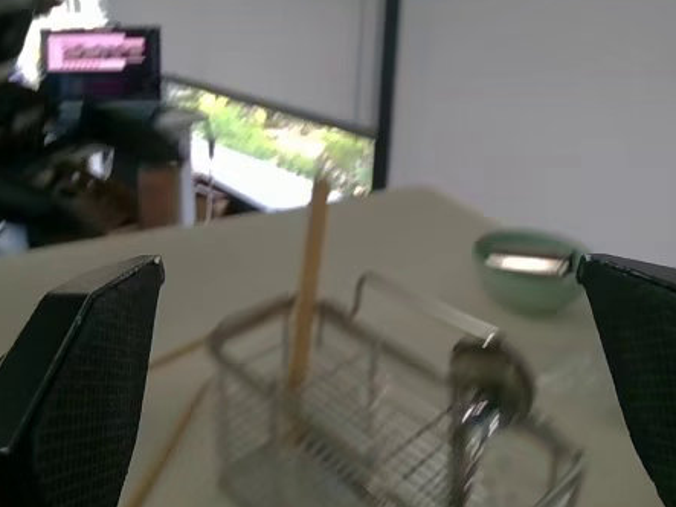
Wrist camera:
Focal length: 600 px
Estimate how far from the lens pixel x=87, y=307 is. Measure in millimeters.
72 mm
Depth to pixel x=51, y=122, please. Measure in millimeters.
312 mm
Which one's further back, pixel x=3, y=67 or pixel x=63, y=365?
Pixel x=3, y=67
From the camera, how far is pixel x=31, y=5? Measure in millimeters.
282 mm
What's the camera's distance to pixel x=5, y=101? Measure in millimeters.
293 mm
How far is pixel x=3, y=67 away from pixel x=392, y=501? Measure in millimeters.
283 mm
